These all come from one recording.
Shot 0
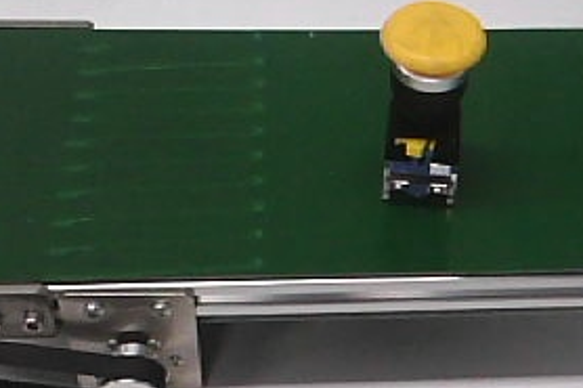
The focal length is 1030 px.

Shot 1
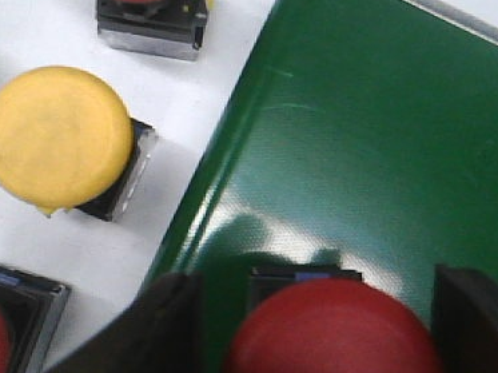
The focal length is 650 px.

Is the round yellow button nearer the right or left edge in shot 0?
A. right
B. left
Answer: A. right
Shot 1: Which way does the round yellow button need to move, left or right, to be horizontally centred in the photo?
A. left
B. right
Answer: B. right
